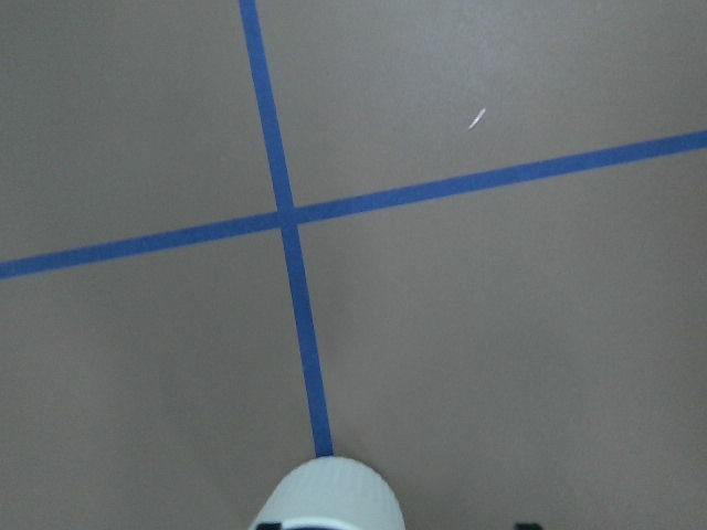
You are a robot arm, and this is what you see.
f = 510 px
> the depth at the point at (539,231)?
11.4 inches
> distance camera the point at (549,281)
11.3 inches
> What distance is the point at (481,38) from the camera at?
11.9 inches
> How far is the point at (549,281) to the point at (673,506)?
5.4 inches
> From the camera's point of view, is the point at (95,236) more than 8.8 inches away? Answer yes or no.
yes
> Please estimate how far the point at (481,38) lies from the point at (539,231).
4.7 inches
